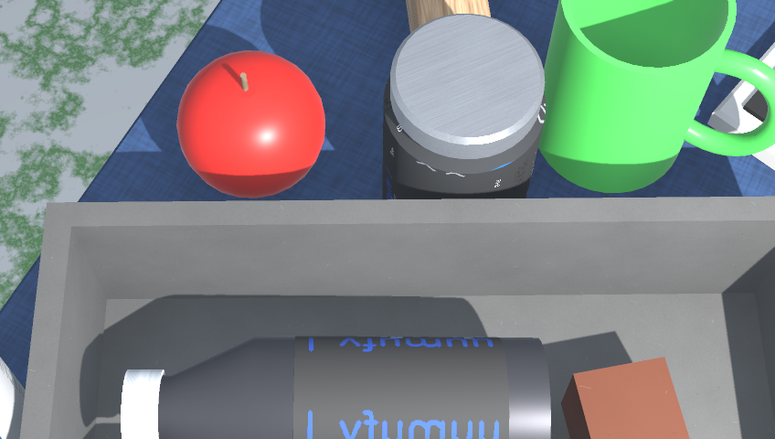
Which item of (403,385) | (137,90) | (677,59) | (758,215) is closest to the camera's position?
(403,385)

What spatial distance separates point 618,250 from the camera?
51.2 cm

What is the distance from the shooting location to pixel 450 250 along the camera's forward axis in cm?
51.0

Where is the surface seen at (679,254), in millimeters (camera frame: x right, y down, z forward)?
(118, 14, 517)

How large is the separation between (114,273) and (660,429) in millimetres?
227

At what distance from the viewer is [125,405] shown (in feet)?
1.517

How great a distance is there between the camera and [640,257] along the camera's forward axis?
519 mm

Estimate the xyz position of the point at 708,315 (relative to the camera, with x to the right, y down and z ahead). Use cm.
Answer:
(13.8, 4.1, 55.0)

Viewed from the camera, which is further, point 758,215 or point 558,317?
point 558,317

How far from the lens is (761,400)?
1.749ft

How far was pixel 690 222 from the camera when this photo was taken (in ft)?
1.609

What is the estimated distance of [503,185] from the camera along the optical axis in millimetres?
504

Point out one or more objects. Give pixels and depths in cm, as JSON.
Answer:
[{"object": "jar", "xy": [462, 112], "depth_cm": 47.6}, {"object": "bottle", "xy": [347, 390], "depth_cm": 45.6}]

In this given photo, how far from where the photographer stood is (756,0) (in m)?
0.626

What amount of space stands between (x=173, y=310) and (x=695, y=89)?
23.6 cm

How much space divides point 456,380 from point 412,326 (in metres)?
0.088

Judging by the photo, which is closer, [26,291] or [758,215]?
[758,215]

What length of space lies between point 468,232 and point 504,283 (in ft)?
0.177
